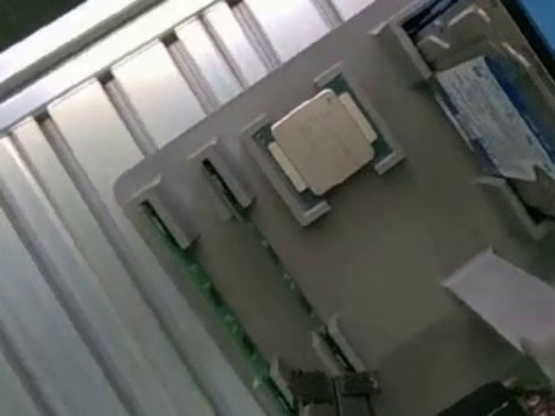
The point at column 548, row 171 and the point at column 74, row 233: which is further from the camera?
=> point at column 74, row 233
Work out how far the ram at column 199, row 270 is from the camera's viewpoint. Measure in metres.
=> 0.359
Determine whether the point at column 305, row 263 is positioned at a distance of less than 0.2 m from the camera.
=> no
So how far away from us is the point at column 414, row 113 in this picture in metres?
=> 0.360
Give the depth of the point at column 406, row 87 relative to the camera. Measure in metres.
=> 0.358
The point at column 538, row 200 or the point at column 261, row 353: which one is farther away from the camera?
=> point at column 261, row 353
